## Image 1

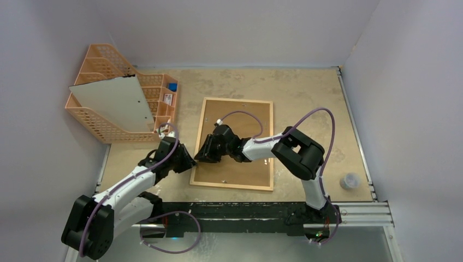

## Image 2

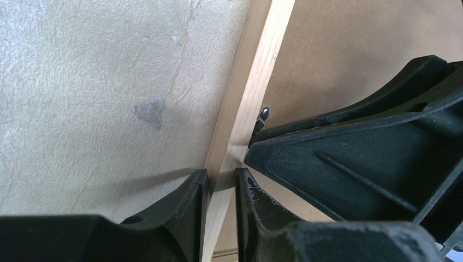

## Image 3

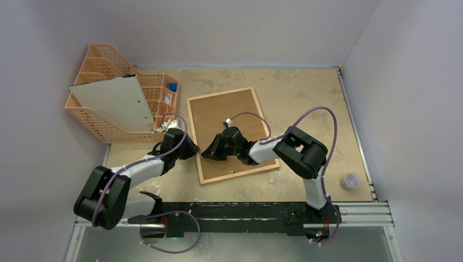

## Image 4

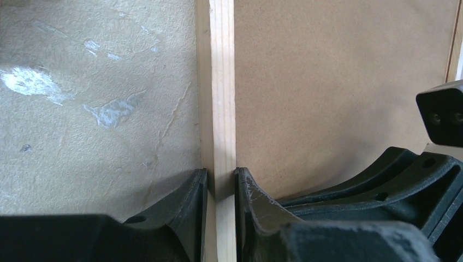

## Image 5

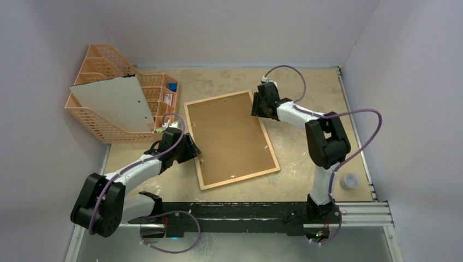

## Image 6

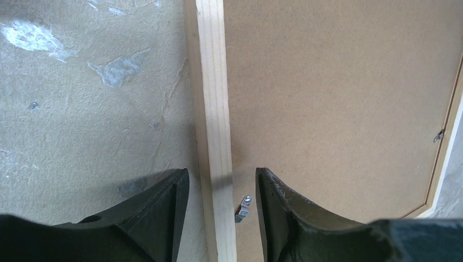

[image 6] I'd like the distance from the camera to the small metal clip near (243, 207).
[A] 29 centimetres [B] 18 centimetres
B
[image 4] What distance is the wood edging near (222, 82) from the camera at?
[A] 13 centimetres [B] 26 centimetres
A
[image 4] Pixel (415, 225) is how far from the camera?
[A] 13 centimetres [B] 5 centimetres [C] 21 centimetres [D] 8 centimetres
A
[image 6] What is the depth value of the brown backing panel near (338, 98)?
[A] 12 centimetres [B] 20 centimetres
B
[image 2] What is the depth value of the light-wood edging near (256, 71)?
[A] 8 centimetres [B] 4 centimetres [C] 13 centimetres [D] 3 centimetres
C
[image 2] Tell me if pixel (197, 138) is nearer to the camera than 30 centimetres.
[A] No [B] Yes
B
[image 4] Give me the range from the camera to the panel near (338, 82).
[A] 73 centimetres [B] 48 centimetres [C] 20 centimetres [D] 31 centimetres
C
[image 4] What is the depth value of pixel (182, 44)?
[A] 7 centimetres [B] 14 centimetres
B
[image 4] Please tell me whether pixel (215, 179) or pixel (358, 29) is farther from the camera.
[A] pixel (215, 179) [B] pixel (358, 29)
B
